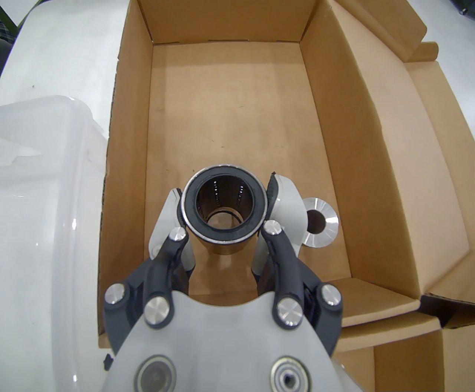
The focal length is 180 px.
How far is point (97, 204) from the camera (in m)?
0.182
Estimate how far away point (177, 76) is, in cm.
21.9
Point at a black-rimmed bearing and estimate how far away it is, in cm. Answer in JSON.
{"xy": [224, 234], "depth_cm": 10.0}
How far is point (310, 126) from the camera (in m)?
0.211
